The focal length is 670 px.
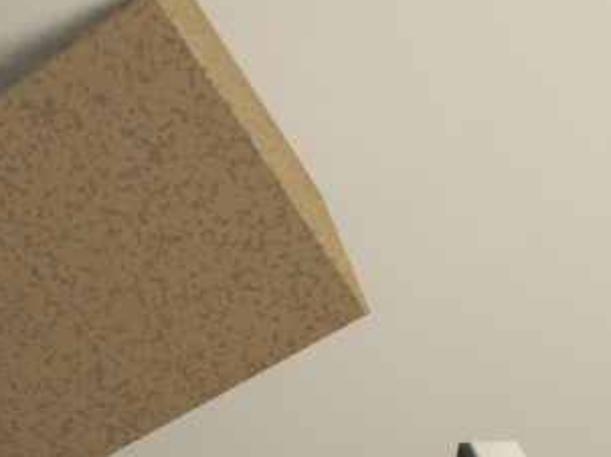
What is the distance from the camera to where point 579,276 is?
23.2 centimetres

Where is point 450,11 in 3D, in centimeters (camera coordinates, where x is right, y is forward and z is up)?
(4.0, 19.1, 6.1)

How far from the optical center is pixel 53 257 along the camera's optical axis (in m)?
0.131

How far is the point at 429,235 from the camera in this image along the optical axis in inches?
8.65

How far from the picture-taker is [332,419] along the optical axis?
0.245 metres

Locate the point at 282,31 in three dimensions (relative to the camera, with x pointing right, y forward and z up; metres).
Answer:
(-0.007, 0.187, 0.056)

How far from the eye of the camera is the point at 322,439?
9.77 inches

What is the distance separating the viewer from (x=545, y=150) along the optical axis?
0.697ft

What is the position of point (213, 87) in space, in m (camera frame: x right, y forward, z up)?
(-0.017, 0.121, 0.026)

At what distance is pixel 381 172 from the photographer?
20.9 cm

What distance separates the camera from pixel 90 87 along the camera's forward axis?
0.387 ft

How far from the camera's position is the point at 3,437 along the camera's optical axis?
0.483 ft
